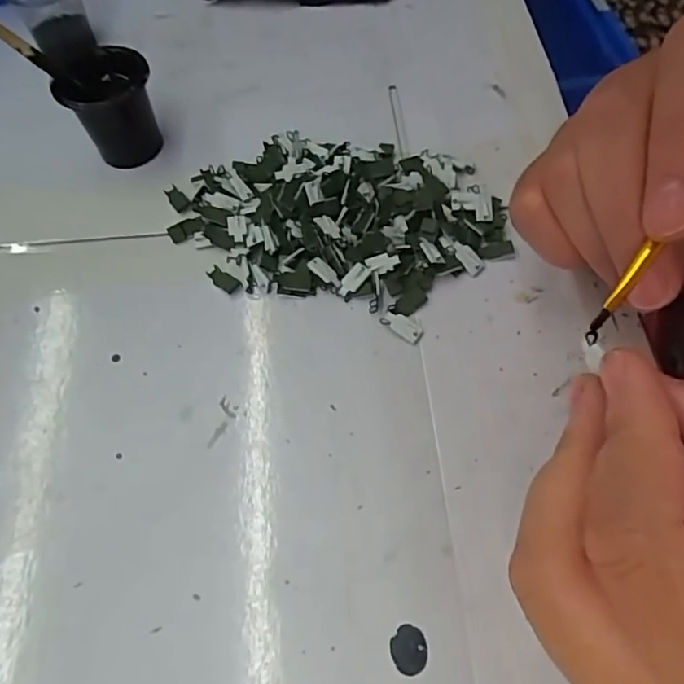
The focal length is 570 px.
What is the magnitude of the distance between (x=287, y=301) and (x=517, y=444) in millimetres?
94

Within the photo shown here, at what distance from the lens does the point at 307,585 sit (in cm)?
16.2

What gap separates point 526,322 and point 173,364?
127mm

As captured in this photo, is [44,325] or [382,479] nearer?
[382,479]

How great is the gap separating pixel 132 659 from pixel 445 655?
0.278 feet

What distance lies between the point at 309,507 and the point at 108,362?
0.090 meters

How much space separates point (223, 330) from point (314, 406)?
0.152 ft

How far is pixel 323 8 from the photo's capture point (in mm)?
296

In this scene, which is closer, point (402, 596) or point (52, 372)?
point (402, 596)

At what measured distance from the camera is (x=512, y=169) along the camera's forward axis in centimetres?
23.9

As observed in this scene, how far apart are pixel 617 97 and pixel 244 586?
16.3 cm

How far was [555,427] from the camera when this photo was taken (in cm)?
18.3

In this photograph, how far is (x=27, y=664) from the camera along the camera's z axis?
0.506 ft

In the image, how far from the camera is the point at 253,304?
210mm

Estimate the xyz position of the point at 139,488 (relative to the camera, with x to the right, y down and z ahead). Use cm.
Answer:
(-6.4, 4.6, 17.8)

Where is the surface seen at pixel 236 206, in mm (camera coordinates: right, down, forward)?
(-42, -54, 226)

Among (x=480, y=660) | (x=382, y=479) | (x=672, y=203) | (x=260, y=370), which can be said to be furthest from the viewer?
(x=260, y=370)

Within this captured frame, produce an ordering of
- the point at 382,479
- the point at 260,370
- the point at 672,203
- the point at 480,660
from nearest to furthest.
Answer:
the point at 672,203, the point at 480,660, the point at 382,479, the point at 260,370

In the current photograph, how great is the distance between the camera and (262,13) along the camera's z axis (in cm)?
29.9

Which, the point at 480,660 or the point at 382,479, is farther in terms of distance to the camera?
the point at 382,479

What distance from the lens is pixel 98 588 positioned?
0.164m

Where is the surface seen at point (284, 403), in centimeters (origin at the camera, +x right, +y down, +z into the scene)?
(-1.9, 2.1, 19.0)

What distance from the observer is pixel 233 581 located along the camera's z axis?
164mm
